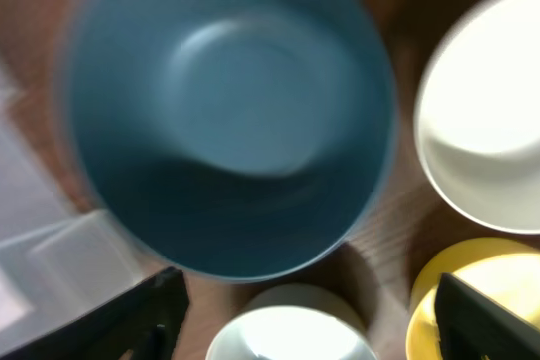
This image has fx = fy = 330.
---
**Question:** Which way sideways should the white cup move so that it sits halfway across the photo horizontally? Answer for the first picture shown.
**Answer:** left

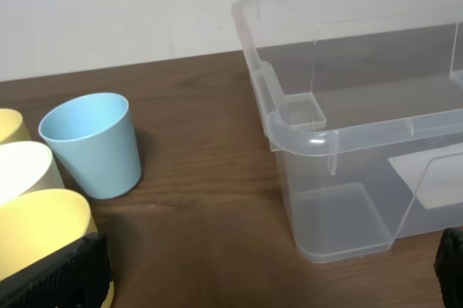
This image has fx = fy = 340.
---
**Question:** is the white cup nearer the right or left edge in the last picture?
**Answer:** left

